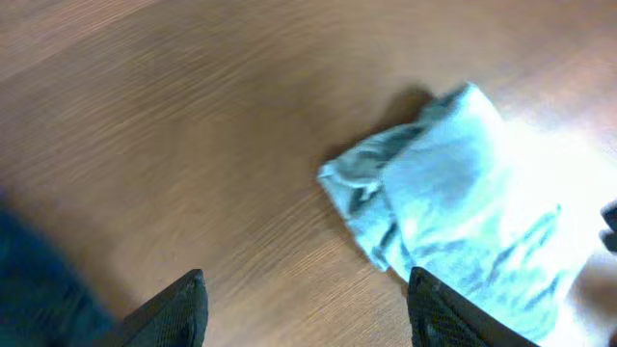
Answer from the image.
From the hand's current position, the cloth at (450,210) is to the right.
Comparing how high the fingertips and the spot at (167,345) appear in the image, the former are higher.
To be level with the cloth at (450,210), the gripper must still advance 179 millimeters.
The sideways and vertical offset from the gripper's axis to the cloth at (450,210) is 134 millimeters right and 89 millimeters down.
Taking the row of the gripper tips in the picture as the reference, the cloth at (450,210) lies above it.
